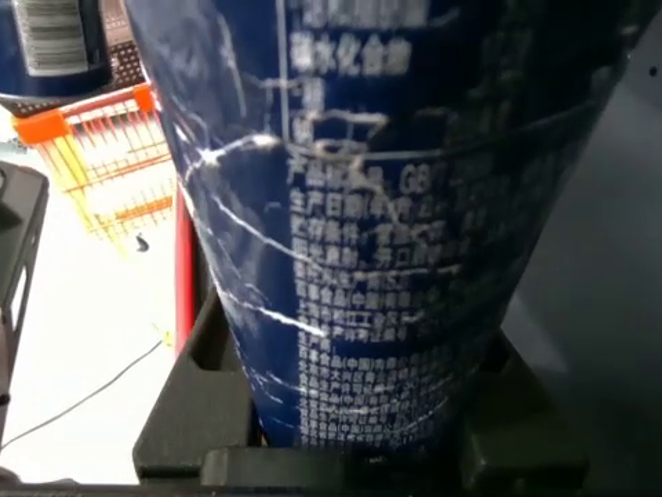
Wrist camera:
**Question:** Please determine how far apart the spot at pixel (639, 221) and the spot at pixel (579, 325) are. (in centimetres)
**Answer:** ~8cm.

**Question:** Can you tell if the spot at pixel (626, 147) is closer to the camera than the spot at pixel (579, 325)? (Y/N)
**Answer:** N.

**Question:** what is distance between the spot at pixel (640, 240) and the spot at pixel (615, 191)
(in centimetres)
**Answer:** ~4cm.

